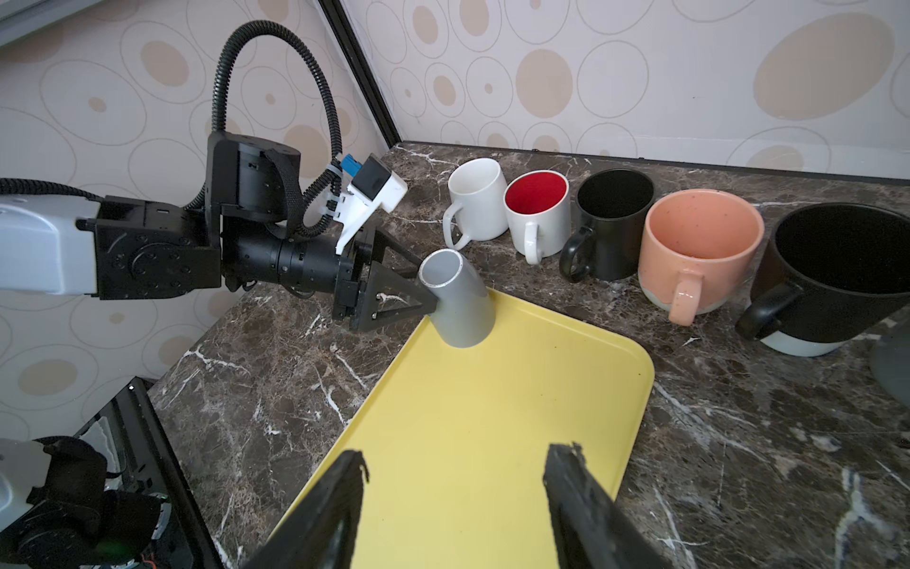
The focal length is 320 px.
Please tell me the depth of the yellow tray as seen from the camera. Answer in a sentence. The z-distance from the camera to the yellow tray is 13.7 in.
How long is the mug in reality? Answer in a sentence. The object referred to as the mug is roughly 4.7 in long.
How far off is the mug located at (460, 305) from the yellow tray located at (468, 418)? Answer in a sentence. Going straight from the yellow tray to the mug covers 4.6 in.
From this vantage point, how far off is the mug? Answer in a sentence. The depth of the mug is 13.9 in.
